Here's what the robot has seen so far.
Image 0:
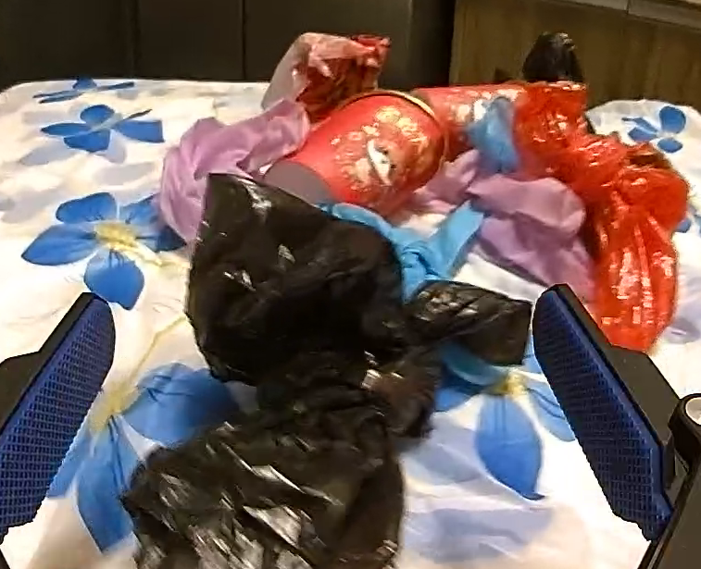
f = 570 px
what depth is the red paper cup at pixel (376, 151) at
~10.4 inches
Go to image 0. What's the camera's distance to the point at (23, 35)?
~39.1 inches
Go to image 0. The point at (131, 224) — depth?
~10.9 inches
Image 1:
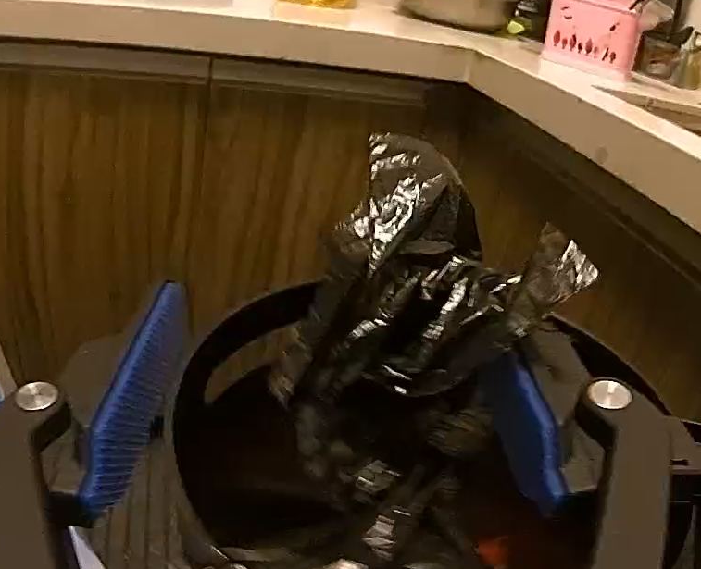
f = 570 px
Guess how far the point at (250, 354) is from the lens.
~11.7 inches
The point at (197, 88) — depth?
~25.9 inches
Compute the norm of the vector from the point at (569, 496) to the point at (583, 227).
~19.3 inches
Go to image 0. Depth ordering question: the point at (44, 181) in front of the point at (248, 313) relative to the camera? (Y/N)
N
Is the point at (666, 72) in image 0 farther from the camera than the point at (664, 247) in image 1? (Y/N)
Y
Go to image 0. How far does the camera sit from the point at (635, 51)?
~31.6 inches
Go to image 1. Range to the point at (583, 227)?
~20.3 inches
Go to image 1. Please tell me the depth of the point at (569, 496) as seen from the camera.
~2.9 inches
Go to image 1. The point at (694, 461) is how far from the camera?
~2.9 inches
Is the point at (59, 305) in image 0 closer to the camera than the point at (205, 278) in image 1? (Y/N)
Y
